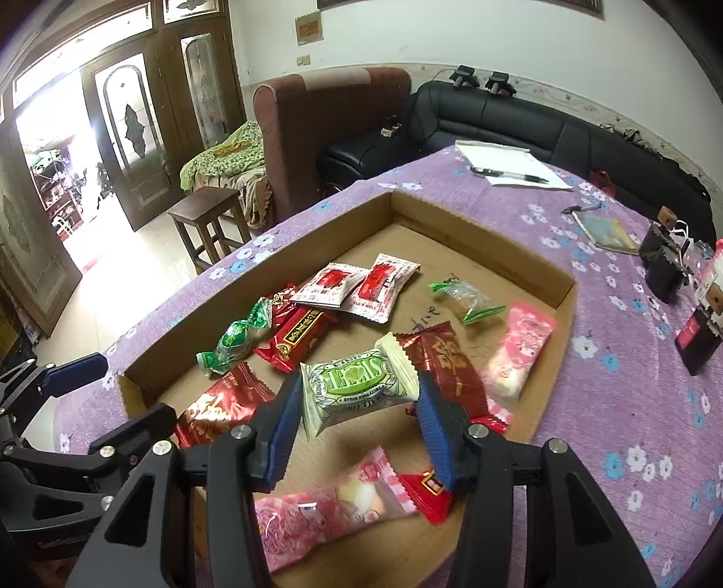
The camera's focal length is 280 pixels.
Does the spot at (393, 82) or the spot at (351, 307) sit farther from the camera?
spot at (393, 82)

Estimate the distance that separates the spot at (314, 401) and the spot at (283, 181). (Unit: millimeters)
1279

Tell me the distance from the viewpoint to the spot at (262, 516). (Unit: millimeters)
104

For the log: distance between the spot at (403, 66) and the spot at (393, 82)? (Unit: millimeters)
256

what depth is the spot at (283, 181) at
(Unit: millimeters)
1176

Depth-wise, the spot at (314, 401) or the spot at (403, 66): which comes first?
spot at (314, 401)

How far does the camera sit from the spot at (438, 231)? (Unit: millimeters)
258

